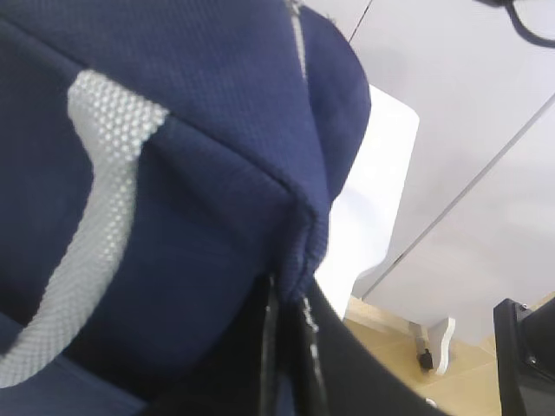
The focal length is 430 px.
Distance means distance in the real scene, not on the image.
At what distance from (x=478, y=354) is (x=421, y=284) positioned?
0.409 m

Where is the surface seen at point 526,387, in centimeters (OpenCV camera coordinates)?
(21.9, 17.0, 37.7)

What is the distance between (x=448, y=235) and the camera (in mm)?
1094

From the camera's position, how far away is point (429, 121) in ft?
2.971

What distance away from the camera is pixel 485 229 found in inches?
41.61

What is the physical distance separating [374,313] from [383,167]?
3.033 feet

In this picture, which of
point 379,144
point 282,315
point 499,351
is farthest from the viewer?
point 379,144

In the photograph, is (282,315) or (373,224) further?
(373,224)

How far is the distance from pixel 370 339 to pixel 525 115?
2.554 feet

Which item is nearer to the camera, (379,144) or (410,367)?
(379,144)

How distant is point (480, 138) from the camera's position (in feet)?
2.970

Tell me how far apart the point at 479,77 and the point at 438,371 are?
86.3 cm

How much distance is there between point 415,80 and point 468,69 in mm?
96

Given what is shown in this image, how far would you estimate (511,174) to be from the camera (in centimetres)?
94.6

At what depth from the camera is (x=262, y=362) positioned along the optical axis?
0.075 m

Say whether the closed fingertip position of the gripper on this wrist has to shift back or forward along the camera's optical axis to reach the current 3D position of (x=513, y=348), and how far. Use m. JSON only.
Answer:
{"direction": "forward", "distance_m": 0.287}

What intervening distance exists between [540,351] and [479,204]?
2.191ft

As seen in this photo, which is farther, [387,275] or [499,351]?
[387,275]

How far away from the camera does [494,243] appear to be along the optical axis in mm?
1078

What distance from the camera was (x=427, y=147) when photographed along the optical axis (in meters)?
0.945

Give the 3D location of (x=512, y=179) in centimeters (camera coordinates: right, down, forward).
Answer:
(51.8, -3.2, 95.3)

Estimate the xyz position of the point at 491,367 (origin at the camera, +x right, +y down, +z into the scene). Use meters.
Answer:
(0.695, 0.566, 1.403)

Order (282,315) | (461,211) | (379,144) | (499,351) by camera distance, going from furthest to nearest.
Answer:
(461,211) > (379,144) > (499,351) > (282,315)

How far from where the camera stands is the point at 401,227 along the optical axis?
111.1cm

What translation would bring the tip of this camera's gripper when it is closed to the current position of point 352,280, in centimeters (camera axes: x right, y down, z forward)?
(6.7, 4.8, 27.7)

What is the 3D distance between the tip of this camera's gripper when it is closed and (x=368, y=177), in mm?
428

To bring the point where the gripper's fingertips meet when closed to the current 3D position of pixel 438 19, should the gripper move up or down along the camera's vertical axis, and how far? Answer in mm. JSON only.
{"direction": "up", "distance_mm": 351}
